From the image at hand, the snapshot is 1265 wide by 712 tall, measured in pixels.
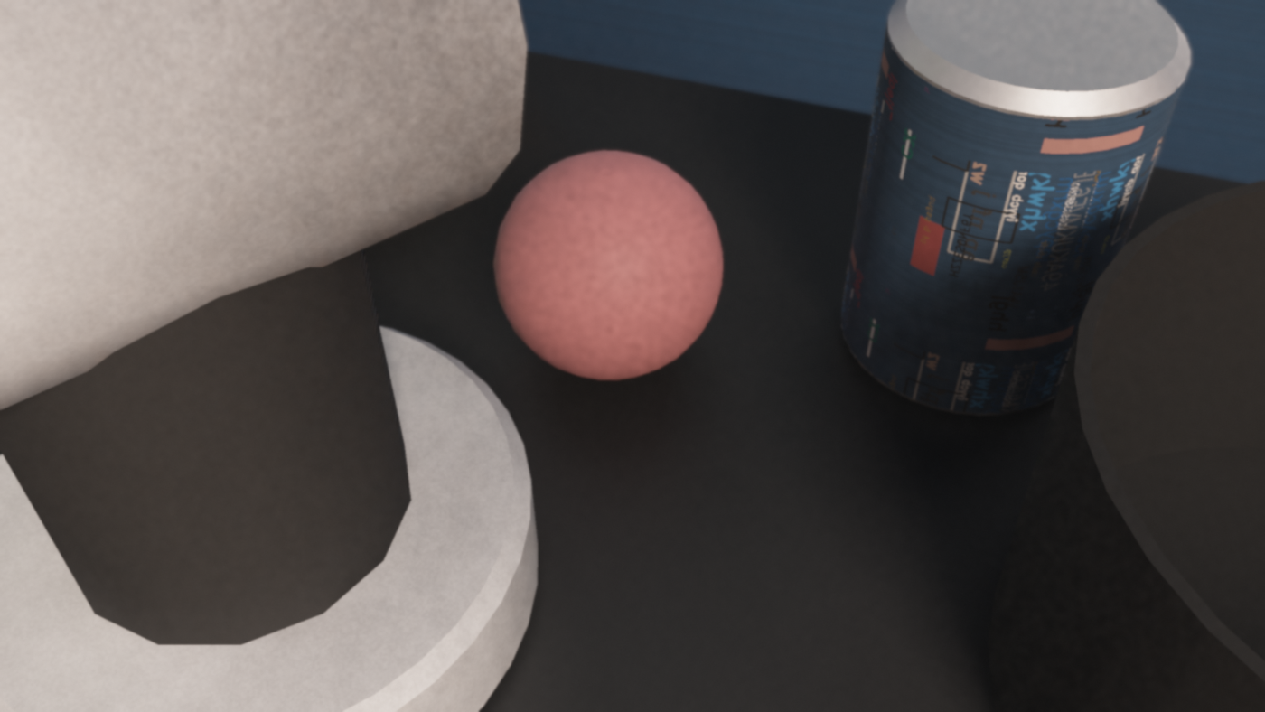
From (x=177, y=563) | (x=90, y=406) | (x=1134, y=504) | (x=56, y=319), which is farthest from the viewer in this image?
(x=1134, y=504)

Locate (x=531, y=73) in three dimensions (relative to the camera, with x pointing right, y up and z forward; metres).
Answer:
(-0.041, 0.115, 0.487)

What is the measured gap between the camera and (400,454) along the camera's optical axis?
0.902 ft

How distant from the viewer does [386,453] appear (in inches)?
10.46

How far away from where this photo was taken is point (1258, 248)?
0.942 ft

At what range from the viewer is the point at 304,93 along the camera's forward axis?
0.572 ft

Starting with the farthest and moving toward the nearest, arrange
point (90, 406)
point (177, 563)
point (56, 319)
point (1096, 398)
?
point (1096, 398)
point (177, 563)
point (90, 406)
point (56, 319)

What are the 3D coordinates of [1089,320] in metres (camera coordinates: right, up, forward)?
(0.093, 0.007, 0.243)

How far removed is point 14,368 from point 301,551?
86 mm

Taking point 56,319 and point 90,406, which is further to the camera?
point 90,406

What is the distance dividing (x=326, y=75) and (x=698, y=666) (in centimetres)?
17.8

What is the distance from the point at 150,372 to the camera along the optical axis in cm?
20.3

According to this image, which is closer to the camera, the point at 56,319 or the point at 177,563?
the point at 56,319

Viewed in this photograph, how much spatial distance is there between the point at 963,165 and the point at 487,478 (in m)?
0.139

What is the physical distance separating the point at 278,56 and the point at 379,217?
1.60 inches

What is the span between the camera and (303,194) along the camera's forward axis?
0.186 meters

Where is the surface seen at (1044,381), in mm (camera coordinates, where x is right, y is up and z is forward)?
(118, -7, 343)

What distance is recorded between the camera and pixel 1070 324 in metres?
0.328

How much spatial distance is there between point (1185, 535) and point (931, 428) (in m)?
0.072

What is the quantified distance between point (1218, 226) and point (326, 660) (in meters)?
0.223

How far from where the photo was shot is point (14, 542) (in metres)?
0.279

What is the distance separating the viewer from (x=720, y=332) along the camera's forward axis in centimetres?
37.9
